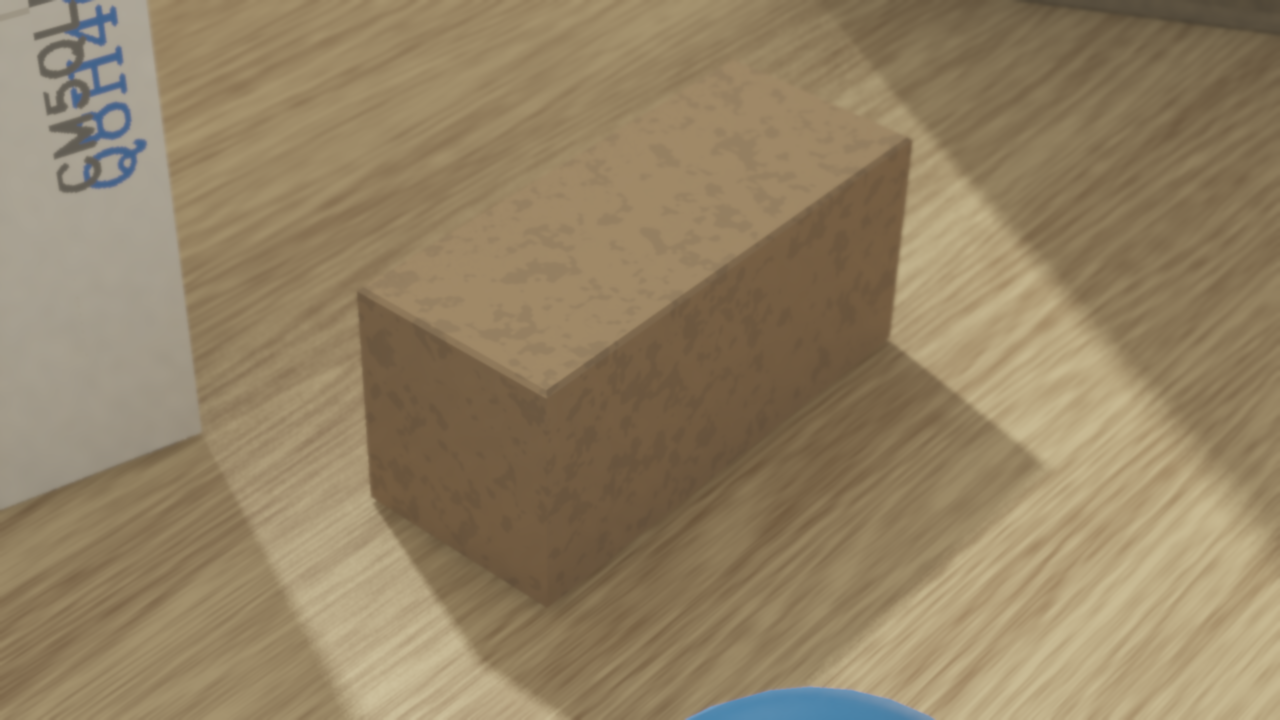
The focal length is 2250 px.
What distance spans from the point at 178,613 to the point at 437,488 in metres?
0.047

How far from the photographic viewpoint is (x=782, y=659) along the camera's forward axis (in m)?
0.368

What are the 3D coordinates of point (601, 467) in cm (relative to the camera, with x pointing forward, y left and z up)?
(36.9, 0.6, -1.8)

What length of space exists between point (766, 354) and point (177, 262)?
10.4 centimetres

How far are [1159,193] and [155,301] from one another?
21.6cm

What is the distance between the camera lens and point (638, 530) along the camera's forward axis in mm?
388

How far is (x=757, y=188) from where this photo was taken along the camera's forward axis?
1.286 feet

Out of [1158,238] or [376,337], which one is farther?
[1158,238]

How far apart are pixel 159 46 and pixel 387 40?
5.2 centimetres

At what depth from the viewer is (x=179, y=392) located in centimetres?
40.0

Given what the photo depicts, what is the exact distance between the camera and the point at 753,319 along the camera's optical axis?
0.388m

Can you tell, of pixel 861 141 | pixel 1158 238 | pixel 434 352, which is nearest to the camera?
pixel 434 352

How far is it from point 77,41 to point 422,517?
0.099 m

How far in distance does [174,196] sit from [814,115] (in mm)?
142

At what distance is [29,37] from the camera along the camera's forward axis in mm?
344

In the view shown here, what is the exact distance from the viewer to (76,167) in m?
0.362

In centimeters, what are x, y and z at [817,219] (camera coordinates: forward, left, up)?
(39.1, -3.1, 2.4)

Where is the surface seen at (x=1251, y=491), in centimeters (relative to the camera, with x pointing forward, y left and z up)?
(40.3, -11.0, -2.4)

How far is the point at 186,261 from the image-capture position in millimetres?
450

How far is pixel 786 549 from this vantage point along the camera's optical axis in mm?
388

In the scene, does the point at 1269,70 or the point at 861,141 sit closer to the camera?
the point at 861,141

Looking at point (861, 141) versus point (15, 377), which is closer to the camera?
point (15, 377)

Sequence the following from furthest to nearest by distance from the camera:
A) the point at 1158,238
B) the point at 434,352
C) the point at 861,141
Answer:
1. the point at 1158,238
2. the point at 861,141
3. the point at 434,352
